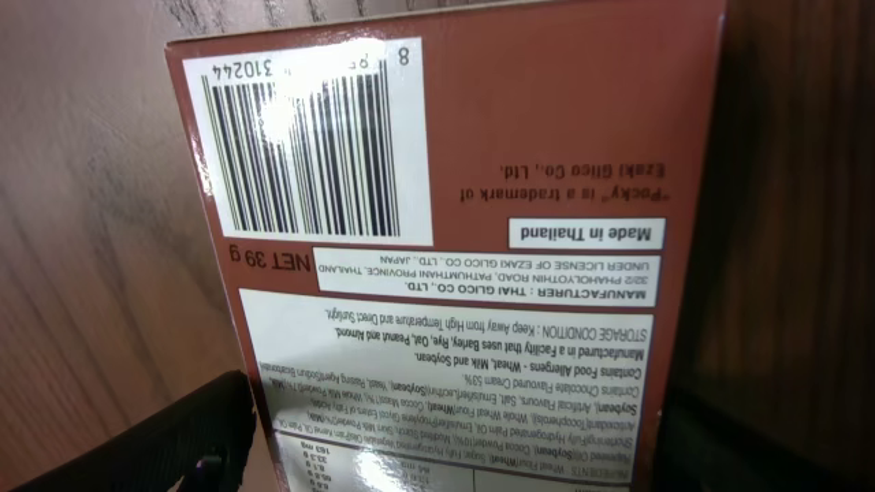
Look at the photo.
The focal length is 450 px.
- Self-check: in my camera frame, up or down to aim at the brown box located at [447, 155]?
a: up
b: down
- a
